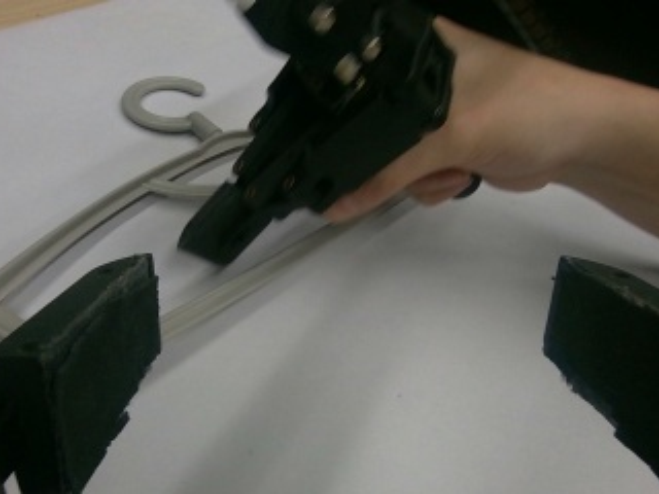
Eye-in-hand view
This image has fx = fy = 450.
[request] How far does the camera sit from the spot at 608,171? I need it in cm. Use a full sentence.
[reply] The depth of the spot at 608,171 is 22.0 cm.
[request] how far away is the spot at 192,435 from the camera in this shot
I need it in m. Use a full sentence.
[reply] From the viewpoint of this photo, the spot at 192,435 is 0.179 m away.
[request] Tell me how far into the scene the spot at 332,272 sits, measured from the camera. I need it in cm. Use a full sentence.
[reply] The estimated depth of the spot at 332,272 from the camera is 24.9 cm.
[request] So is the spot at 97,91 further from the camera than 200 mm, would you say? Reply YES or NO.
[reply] YES.
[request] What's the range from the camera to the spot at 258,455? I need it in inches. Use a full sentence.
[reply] The camera is separated from the spot at 258,455 by 7.1 in.
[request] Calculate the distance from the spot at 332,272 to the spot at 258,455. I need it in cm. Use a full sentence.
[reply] The distance of the spot at 332,272 from the spot at 258,455 is about 10.4 cm.
